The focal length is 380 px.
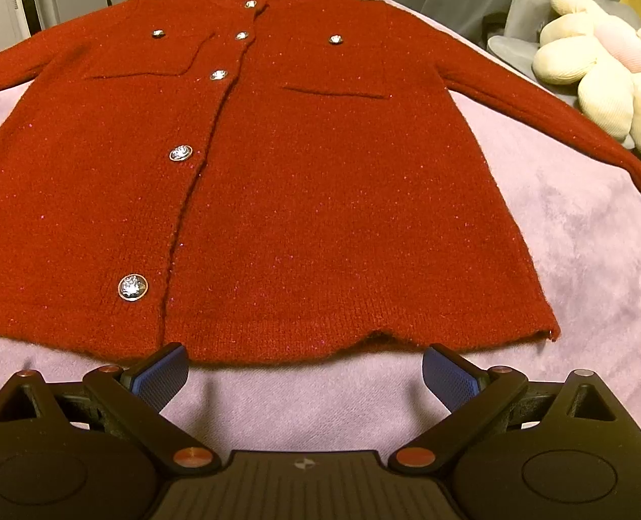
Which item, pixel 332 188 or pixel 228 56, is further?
pixel 228 56

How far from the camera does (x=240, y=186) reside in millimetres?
242

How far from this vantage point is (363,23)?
0.42 m

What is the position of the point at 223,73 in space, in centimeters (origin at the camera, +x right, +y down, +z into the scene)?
(-9.0, -17.5, 31.9)

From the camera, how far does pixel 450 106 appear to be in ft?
1.06

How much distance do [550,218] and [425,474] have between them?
0.28 m

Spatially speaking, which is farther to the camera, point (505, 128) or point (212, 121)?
point (505, 128)

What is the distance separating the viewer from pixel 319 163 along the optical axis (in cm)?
26.1

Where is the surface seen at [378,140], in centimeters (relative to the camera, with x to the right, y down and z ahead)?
(4.6, -9.4, 28.5)

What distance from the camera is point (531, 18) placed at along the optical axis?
2.513ft

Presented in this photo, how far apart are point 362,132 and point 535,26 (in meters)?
0.94

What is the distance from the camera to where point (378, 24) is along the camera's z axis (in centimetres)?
42.2

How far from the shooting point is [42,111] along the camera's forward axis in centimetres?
27.1

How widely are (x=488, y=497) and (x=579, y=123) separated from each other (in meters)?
0.50

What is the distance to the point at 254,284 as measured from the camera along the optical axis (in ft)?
0.66

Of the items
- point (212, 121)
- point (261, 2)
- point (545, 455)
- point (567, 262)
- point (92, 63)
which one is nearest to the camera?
point (545, 455)

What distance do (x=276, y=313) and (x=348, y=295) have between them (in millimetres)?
40

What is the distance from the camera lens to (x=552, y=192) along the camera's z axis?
284 mm

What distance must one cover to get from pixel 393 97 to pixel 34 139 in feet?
1.08

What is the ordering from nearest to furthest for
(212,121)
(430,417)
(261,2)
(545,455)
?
1. (545,455)
2. (430,417)
3. (212,121)
4. (261,2)

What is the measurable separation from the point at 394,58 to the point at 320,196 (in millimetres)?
236

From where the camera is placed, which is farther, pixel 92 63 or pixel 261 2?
pixel 261 2

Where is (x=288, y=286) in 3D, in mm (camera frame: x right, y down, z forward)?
(-17, 14, 203)
